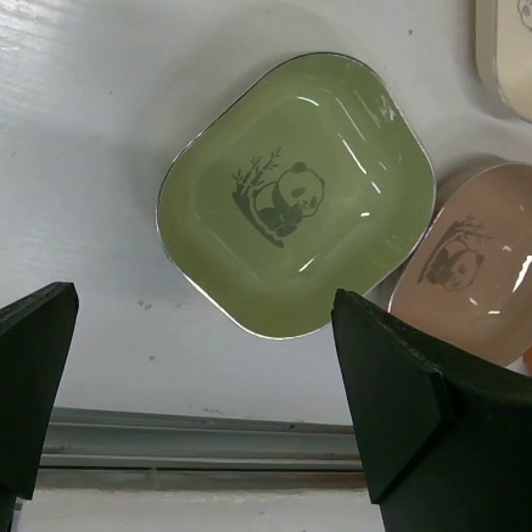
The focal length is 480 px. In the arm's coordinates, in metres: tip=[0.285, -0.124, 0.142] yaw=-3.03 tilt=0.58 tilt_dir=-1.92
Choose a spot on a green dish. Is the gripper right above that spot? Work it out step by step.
Green dish: pixel (296, 190)
Going straight down, the gripper lands at: (145, 191)
Offset right in the image ~ 0.090 m
Offset up in the image ~ -0.005 m
Image right, in the arm's axes = (cos(yaw), sin(yaw)) = (cos(-3.03), sin(-3.03)) = (-0.994, -0.111)
Image up, in the arm's axes = (-sin(yaw), cos(yaw)) = (0.111, -0.994)
Move = offset right * image right + offset up * image up = 0.090 * (-0.994, -0.111) + (-0.005) * (0.111, -0.994) = (-0.090, -0.005) m
Goal = tip + move = (0.285, -0.124) + (-0.090, -0.005) = (0.195, -0.129) m
Distance to move = sqrt((-0.090)**2 + (-0.005)**2) = 0.090 m
Lined up (within 0.02 m)? 0.090 >= 0.02, so no
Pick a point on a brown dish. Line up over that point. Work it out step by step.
Brown dish: pixel (507, 255)
Going straight down, the gripper lands at: (145, 191)
Offset right in the image ~ 0.264 m
Offset up in the image ~ -0.067 m
Image right, in the arm's axes = (cos(yaw), sin(yaw)) = (cos(-3.03), sin(-3.03)) = (-0.994, -0.111)
Image up, in the arm's axes = (-sin(yaw), cos(yaw)) = (0.111, -0.994)
Move = offset right * image right + offset up * image up = 0.264 * (-0.994, -0.111) + (-0.067) * (0.111, -0.994) = (-0.270, 0.037) m
Goal = tip + move = (0.285, -0.124) + (-0.270, 0.037) = (0.015, -0.087) m
Distance to move = sqrt((-0.270)**2 + 0.037**2) = 0.273 m
Lined up already (within 0.02 m)? 0.273 >= 0.02, so no
